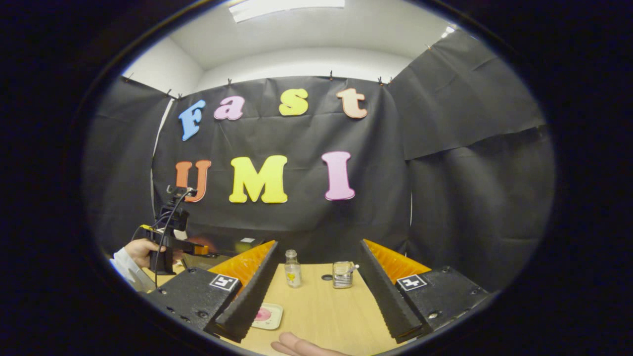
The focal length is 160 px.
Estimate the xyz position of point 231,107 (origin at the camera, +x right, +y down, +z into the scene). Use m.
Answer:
(-0.589, -0.574, 0.860)

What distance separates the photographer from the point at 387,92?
895 mm

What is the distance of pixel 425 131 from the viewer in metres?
0.653

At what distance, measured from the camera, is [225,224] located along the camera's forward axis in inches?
31.29

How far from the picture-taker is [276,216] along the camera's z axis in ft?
2.713

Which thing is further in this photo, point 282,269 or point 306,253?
point 306,253

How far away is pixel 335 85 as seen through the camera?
92.2 cm

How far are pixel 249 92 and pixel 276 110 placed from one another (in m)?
0.301

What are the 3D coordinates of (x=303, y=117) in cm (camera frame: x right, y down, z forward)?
(-8.4, -43.3, 88.4)

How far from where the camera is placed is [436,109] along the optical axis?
540mm

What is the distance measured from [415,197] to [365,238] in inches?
15.15

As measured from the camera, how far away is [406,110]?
0.768 m

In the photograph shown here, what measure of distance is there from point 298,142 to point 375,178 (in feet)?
1.604

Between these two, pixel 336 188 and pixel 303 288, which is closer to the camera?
pixel 303 288

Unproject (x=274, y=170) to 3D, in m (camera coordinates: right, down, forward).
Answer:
(-0.236, -0.067, 0.857)

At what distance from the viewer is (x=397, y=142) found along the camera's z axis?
0.842m

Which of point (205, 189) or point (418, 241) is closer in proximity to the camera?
point (418, 241)

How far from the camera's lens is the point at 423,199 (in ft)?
2.281

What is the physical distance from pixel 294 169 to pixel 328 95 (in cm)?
60.3

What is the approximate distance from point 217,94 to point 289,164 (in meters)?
0.866

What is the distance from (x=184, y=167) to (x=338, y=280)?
3.660 feet

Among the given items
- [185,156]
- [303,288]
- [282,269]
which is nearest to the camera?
[303,288]

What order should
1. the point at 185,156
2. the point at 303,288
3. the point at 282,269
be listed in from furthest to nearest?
the point at 185,156, the point at 282,269, the point at 303,288
